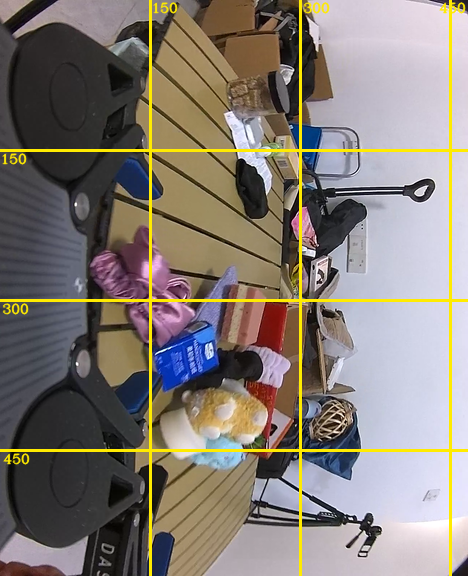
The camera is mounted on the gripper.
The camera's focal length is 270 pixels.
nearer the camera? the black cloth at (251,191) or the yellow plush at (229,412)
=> the yellow plush
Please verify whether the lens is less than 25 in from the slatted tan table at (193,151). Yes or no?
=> yes
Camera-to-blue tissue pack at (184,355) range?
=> around 10.7 in
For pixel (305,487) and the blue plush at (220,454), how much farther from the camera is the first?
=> around 32.6 in
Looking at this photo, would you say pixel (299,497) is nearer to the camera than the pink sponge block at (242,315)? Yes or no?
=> no
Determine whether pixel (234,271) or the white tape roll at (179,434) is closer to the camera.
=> the white tape roll at (179,434)
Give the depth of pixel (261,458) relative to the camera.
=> around 33.1 in
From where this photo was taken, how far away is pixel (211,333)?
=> around 11.4 in
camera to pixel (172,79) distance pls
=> around 10.3 in
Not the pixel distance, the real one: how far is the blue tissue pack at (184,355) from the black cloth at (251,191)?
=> around 12.2 in
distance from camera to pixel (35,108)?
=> around 1.4 in
